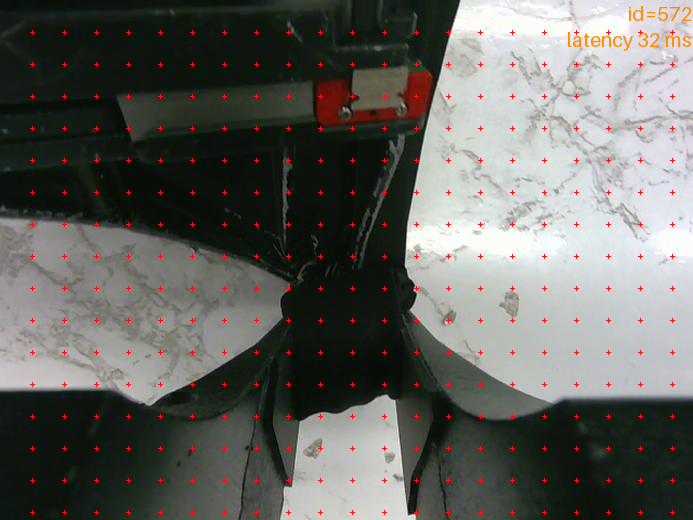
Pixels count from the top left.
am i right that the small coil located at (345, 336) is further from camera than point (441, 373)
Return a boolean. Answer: True
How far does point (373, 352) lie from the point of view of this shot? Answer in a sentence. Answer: The depth is 12.7 centimetres.
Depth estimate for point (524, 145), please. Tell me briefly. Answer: Somewhere near 15.1 centimetres.
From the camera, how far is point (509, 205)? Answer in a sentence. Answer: It's roughly 15.7 centimetres from the lens.
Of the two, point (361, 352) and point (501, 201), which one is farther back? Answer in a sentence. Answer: That would be point (501, 201).
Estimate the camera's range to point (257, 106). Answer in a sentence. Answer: Point (257, 106) sits about 6.7 centimetres away.
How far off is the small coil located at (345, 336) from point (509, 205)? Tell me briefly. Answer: About 8.0 centimetres.
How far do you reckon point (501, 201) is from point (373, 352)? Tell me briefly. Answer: 7.6 centimetres or so.
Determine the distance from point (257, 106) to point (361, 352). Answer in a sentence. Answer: My estimate is 8.1 centimetres.
